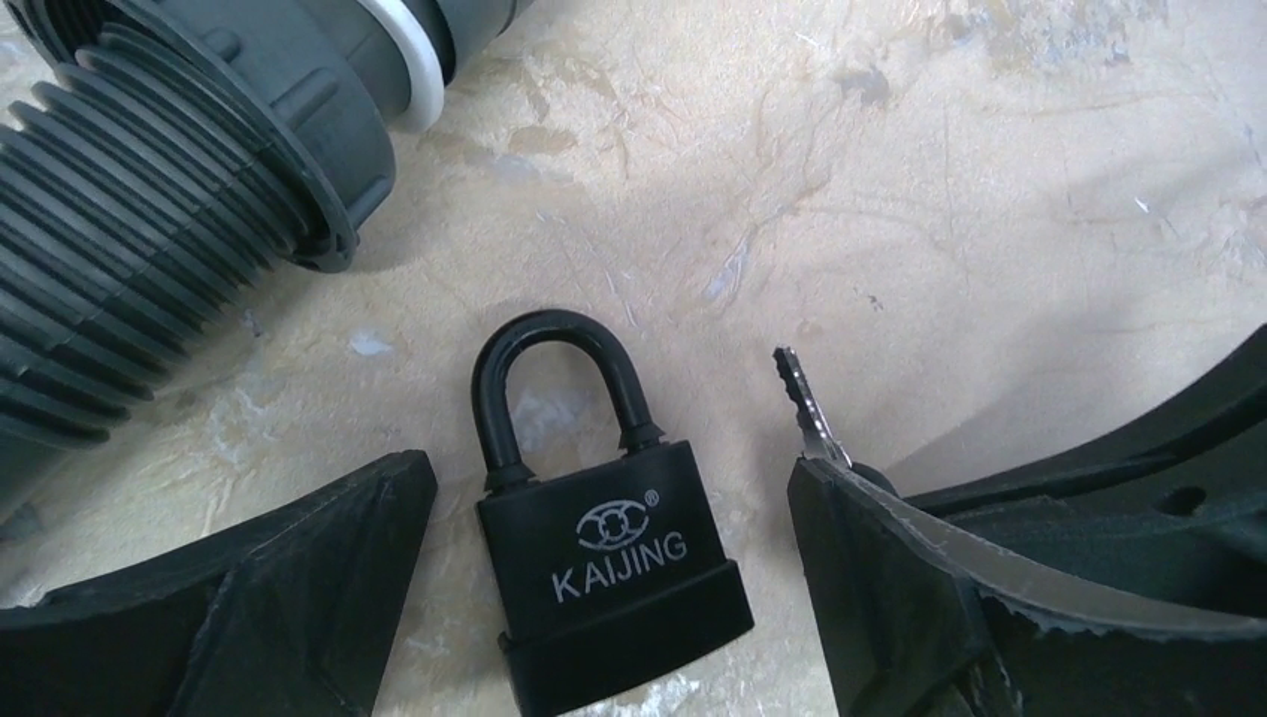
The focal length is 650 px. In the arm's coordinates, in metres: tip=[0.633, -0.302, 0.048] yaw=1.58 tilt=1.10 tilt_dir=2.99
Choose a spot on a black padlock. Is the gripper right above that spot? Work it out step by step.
Black padlock: at (617, 575)
Spot straight below the gripper: (610, 467)
Offset right in the image ≈ 0.001 m
Offset up in the image ≈ -0.024 m
Image right, in the arm's axes = (cos(yaw), sin(yaw)) = (cos(1.58), sin(1.58)) = (-0.009, 1.000)
Image up, in the arm's axes = (-sin(yaw), cos(yaw)) = (-1.000, -0.009)
Move = offset right × image right + offset up × image up = 0.001 × (-0.009, 1.000) + (-0.024) × (-1.000, -0.009) = (0.024, 0.001) m
Goal = tip + move = (0.633, -0.302) + (0.024, 0.001) = (0.657, -0.301) m
Length of the move = √(0.024² + 0.001²) = 0.024 m
Lined up (within 0.02 m)? 0.024 ≥ 0.02, so no
